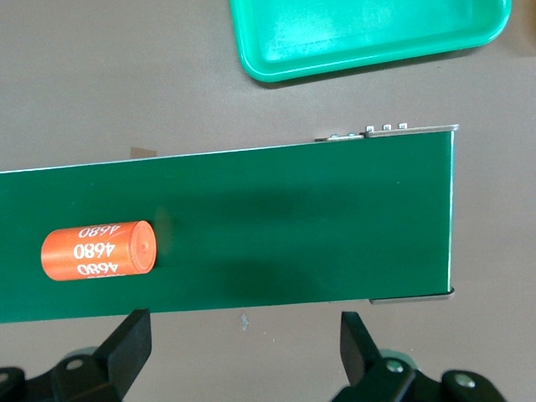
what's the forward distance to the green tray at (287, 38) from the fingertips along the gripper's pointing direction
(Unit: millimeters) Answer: 187 millimeters
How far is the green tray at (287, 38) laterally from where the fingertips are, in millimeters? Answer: right by 30 millimeters
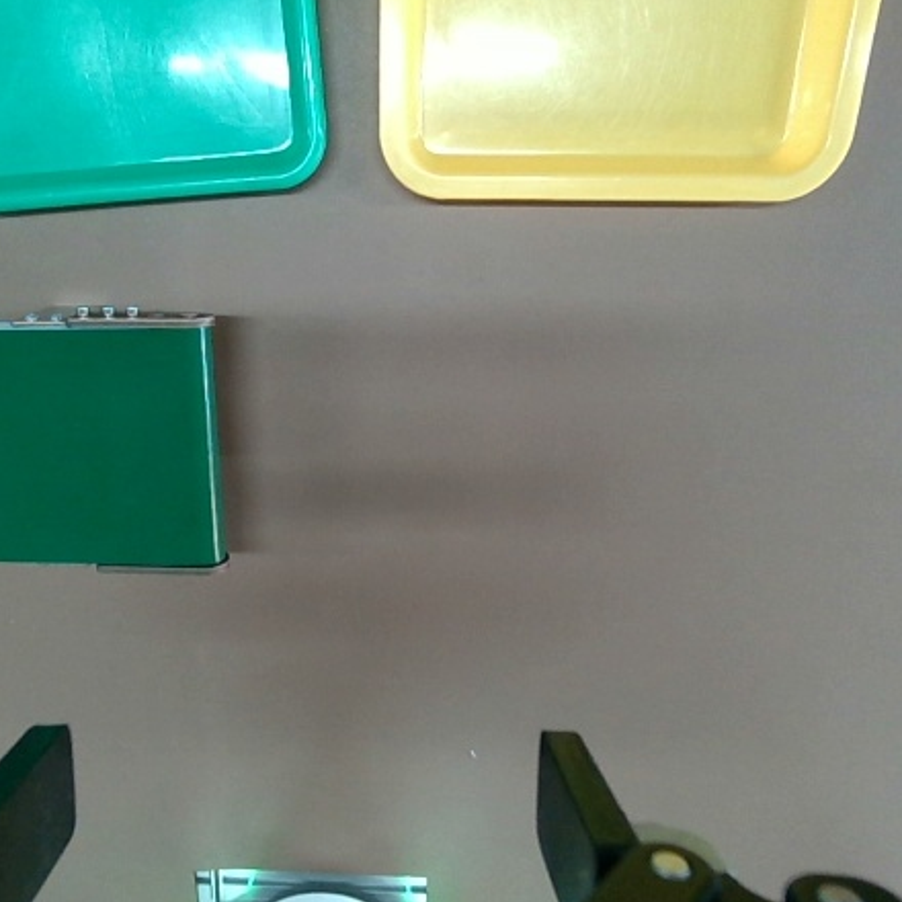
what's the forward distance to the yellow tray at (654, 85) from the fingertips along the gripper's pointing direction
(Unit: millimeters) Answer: 323 millimeters
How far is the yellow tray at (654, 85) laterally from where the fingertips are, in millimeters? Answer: right by 182 millimeters
